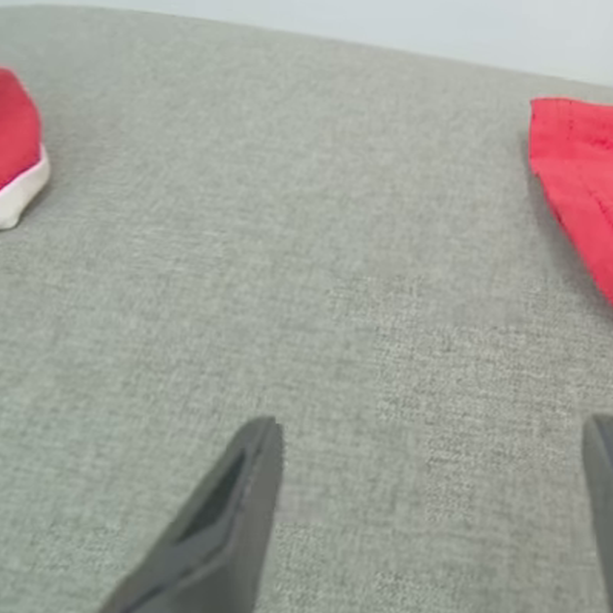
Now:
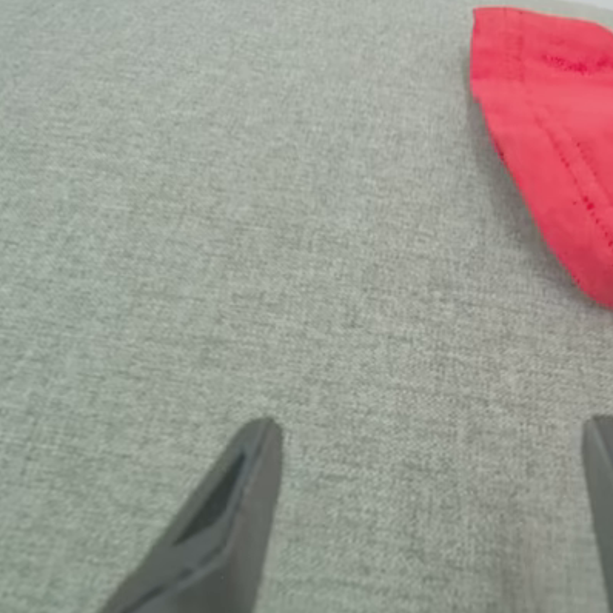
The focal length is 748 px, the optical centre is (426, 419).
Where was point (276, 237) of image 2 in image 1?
[384, 285]
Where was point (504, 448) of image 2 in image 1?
[569, 442]
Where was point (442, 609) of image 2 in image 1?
[528, 555]
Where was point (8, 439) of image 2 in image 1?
[199, 431]
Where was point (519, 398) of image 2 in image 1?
[580, 405]
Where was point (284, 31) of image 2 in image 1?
[373, 120]
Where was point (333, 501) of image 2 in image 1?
[442, 478]
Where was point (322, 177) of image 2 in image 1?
[416, 238]
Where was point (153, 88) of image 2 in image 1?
[276, 169]
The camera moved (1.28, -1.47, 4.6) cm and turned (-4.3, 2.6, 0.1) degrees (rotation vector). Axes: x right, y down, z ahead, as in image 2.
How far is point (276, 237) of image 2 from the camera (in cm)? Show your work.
In image 1: (384, 285)
Lens distortion: small
Without the rotation = (384, 285) rotated by (4.3, -2.6, -0.1) degrees = (349, 226)
Parallax in x = 349 − 276 = 73 px
Pixels from centre = 349 − 426 = -77 px
Depth = (focal length × move right − pixels from centre × move ahead) / parallax = (748 × 1.28 − (-77) × 4.6) / 73 = (957.44 − (-354.2)) / 73 = 1311.64 / 73 = 18.0 cm
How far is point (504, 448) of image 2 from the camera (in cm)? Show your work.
In image 1: (569, 442)
Lens distortion: small
Without the rotation = (569, 442) rotated by (4.3, -2.6, -0.1) degrees = (534, 386)
Parallax in y = 386 − 448 = -62 px
Pixels from centre = 386 − 419 = -33 px
Depth = (focal length × move down − pixels from centre × move ahead) / parallax = (748 × (-1.47) − (-33) × 4.6) / (-62) = (-1099.56 − (-151.8)) / (-62) = -947.76 / (-62) = 15.3 cm
